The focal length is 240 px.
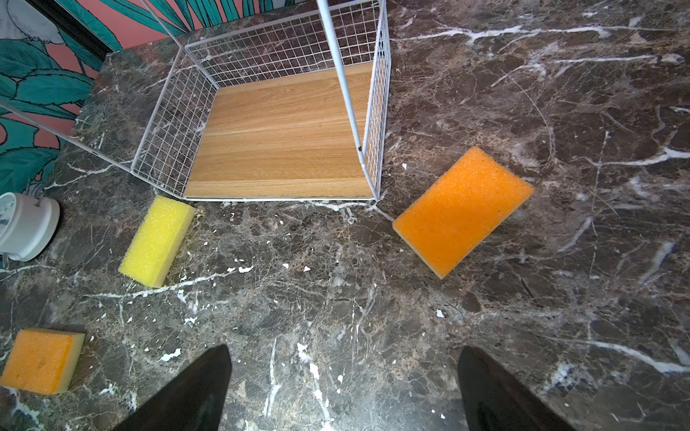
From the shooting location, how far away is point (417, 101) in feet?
1.026

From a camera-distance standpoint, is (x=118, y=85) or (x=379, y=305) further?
(x=118, y=85)

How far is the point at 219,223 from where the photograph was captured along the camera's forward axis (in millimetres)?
347

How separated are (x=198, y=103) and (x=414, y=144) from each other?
15.72 inches

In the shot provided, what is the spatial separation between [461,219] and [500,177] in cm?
5.5

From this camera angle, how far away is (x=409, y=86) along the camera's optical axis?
0.323 m

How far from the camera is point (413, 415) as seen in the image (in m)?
0.216

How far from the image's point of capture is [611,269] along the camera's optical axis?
0.208 m

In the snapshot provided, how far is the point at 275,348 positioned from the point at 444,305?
0.186 metres

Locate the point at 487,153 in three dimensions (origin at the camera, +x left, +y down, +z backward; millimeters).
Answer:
(-162, -73, -269)

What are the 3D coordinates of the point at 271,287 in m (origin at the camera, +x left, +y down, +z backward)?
(0.086, 0.074, -0.294)

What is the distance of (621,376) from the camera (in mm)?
187

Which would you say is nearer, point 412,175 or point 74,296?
point 412,175

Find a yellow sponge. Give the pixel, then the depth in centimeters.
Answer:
(156, 242), 34.3 centimeters

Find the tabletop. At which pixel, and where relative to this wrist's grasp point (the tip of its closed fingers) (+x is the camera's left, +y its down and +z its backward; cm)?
[336,279], offset (0.5, 1.0, -17.9)

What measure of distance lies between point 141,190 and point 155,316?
21.4 centimetres

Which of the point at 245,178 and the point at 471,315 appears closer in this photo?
the point at 471,315

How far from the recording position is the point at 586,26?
0.278 m

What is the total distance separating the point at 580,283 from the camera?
211mm
